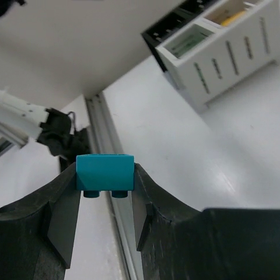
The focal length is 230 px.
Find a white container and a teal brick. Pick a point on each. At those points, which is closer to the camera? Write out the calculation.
White container: at (227, 52), depth ≈ 39.9 cm
Teal brick: at (104, 174), depth ≈ 12.2 cm
Compare the depths: 12.2 < 39.9
Answer: teal brick
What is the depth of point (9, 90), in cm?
76.5
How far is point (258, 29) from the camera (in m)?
0.384
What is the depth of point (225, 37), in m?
0.382
